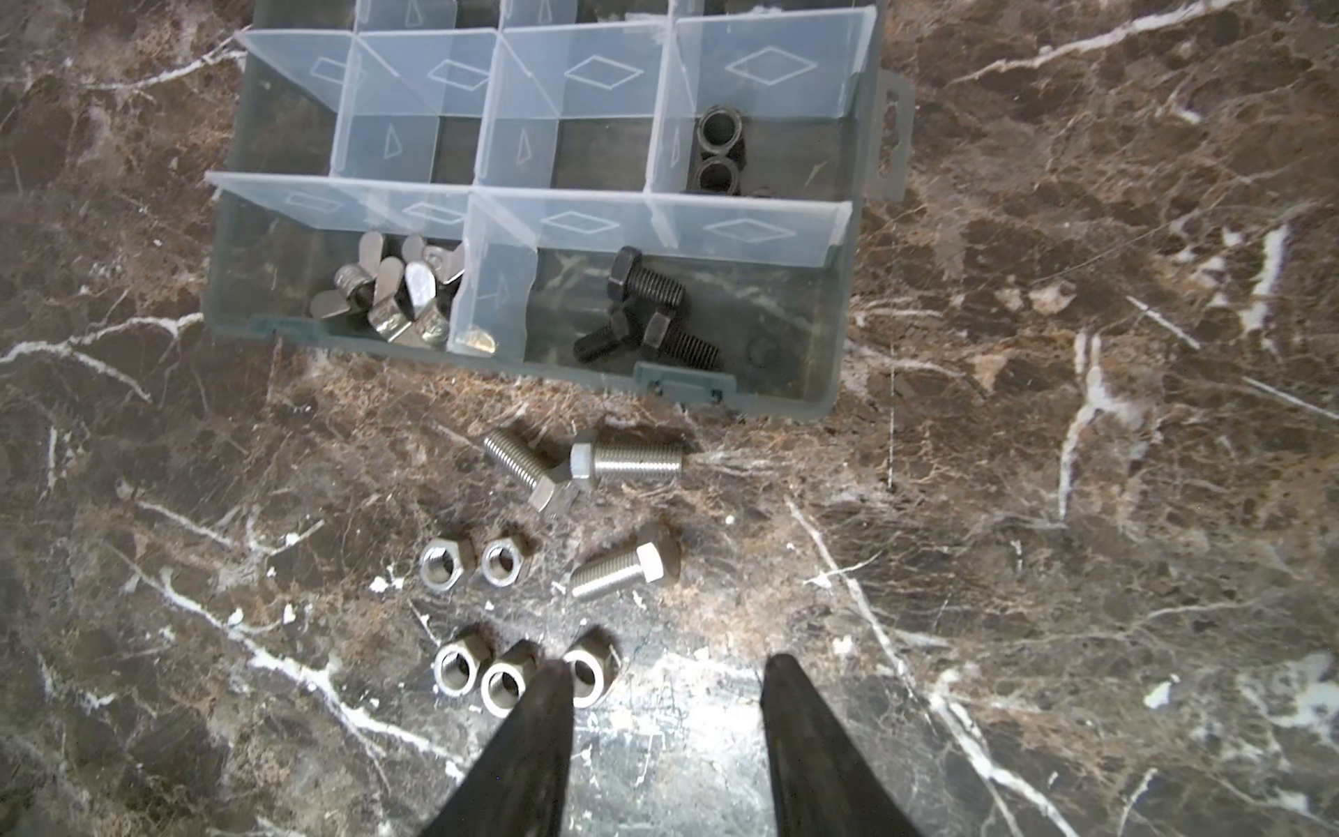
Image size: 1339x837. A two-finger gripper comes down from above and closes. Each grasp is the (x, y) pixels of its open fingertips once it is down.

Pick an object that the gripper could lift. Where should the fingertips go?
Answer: [[441, 515], [464, 608]]

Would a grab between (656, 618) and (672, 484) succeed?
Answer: Yes

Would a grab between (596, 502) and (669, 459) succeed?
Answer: No

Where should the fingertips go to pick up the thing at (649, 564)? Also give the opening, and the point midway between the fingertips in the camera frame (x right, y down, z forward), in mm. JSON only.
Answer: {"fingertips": [[630, 564], [698, 536]], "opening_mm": 34, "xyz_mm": [-1, 58, 216]}

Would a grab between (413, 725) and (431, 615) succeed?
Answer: No

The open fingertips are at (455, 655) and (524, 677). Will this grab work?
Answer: No

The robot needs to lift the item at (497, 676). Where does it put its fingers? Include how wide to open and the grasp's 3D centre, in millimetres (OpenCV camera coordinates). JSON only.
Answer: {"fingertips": [[479, 716], [499, 621]], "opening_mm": 45, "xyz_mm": [-89, 118, 235]}

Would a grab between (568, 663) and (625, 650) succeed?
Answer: Yes

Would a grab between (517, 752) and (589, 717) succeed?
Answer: No

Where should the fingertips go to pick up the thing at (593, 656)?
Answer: [[565, 672], [632, 658]]

